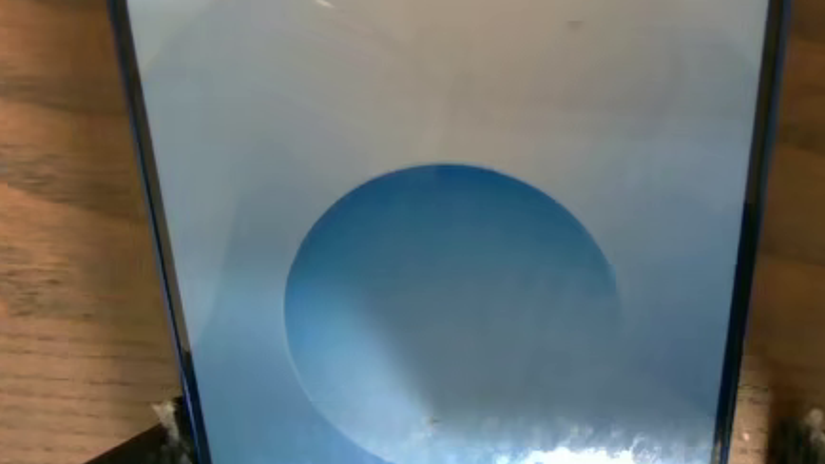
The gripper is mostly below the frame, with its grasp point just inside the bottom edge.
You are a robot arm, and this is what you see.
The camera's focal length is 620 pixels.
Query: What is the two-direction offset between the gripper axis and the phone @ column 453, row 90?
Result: Left: 5 millimeters; up: 55 millimeters.
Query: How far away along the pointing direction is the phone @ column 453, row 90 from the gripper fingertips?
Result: 6 millimeters.
